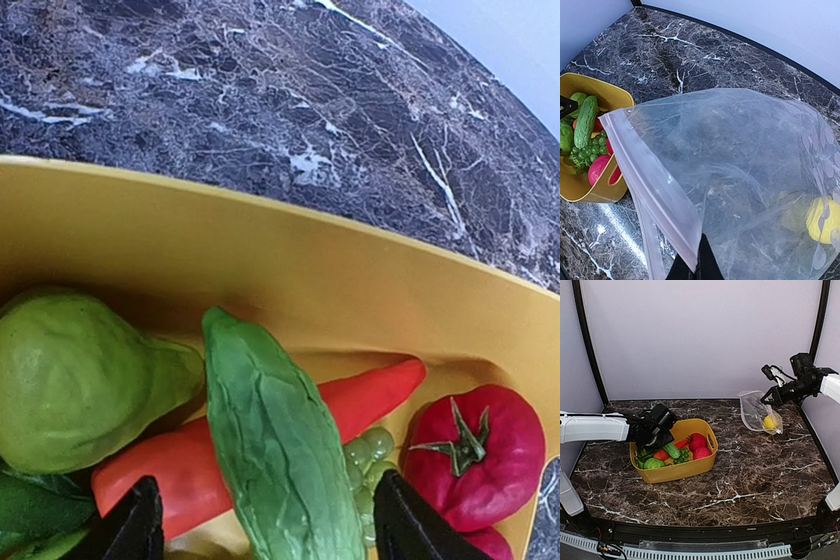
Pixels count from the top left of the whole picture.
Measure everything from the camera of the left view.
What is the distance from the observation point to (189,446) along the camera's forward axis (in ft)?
0.454

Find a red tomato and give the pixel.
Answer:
(475, 449)

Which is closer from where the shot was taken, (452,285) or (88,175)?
(88,175)

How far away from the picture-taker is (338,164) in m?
0.235

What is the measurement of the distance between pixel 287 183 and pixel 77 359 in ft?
0.502

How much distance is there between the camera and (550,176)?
0.339m

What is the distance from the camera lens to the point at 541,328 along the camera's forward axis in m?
0.139

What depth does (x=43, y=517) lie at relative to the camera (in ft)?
0.351

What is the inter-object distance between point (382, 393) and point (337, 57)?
0.226m

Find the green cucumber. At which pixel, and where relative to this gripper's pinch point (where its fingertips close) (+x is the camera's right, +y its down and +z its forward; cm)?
(277, 444), offset (0.1, -0.7, 1.8)

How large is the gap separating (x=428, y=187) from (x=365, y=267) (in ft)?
0.606

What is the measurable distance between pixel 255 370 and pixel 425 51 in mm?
323

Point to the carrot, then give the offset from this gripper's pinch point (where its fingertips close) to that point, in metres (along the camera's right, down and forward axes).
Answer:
[364,397], offset (0.042, 0.000, 0.086)

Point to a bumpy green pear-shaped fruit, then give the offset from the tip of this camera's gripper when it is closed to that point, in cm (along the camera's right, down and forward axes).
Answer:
[67,379], offset (-5.8, -2.6, 0.7)

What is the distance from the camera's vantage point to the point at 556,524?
0.264 metres

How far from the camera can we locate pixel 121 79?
0.639 feet

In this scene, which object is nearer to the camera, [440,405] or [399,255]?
[399,255]

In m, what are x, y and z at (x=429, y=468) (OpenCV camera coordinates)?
(0.074, 0.091, 0.171)

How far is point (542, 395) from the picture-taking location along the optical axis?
0.595 ft

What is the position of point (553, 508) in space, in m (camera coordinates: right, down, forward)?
(0.251, 0.206, 0.264)

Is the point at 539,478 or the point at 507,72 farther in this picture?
the point at 507,72
